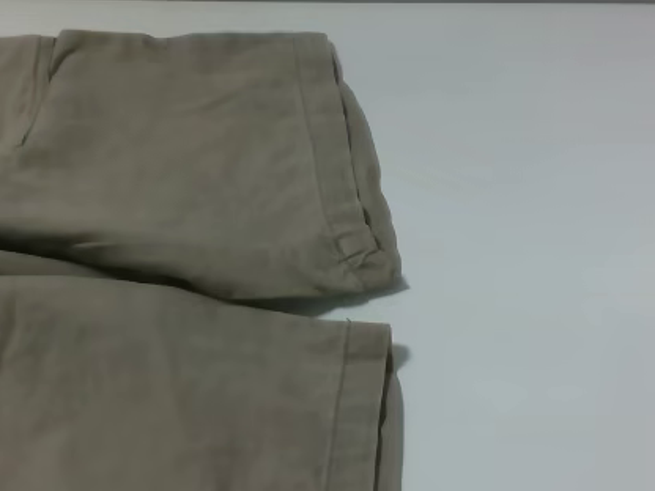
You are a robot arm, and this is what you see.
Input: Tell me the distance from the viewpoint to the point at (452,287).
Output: The point at (452,287) lies at roughly 19.4 inches from the camera.
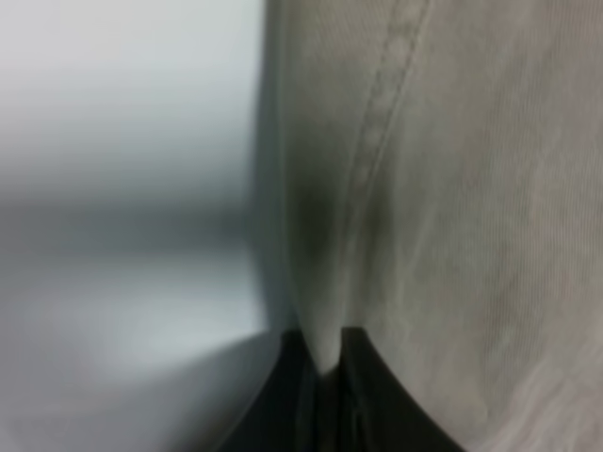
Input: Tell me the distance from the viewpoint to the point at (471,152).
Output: The point at (471,152) lies at roughly 4.1 inches from the camera.
